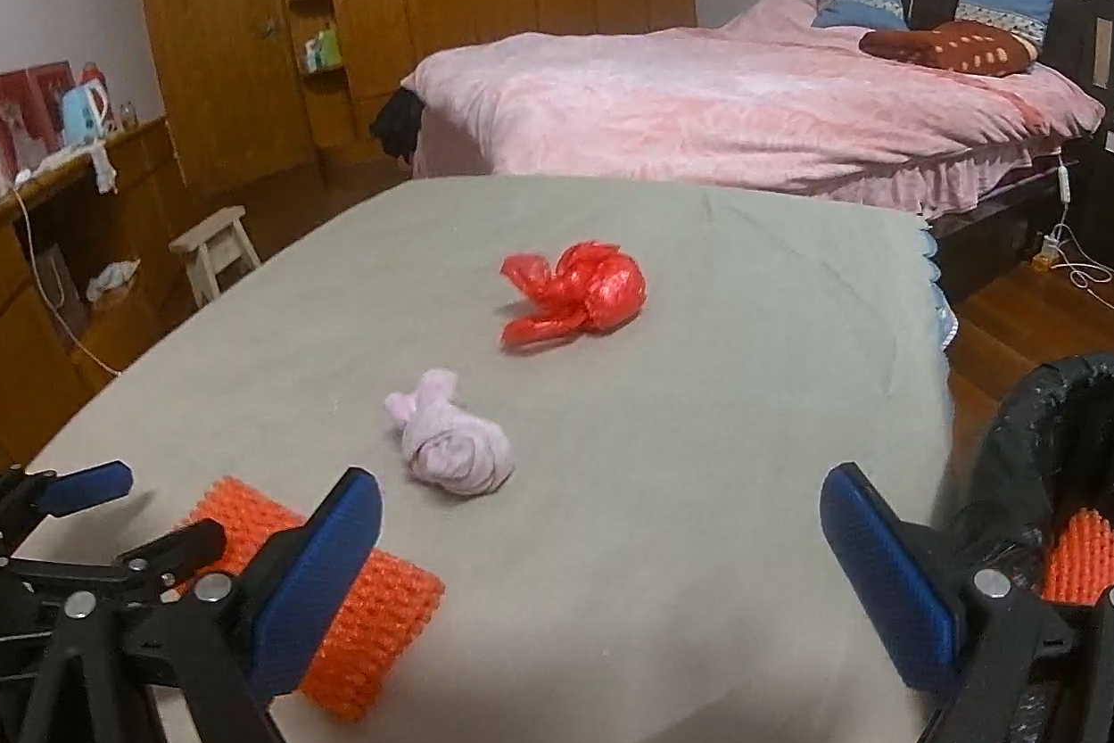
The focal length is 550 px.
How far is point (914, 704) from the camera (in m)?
0.119
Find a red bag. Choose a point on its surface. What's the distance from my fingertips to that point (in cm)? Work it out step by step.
Where the fingertips would meet: pixel (604, 464), depth: about 12.9 cm
Red bag: pixel (582, 294), depth: about 30.4 cm
Forward = object depth - fingertip depth = 30.4 - 12.9 = 17.5 cm
Right of the fingertips: about -1.1 cm
Down from the fingertips: about -4.7 cm
Distance = sqrt(forward^2 + right^2 + down^2) = sqrt(17.5^2 + (-1.1)^2 + (-4.7)^2) = 18.2 cm
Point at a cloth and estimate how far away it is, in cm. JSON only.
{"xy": [457, 450], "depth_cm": 20.3}
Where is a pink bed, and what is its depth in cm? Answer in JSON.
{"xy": [734, 107], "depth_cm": 77.4}
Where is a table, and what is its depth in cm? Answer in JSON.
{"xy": [689, 598], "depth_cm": 17.2}
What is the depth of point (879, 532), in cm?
8.0
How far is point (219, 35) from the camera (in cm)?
258.2
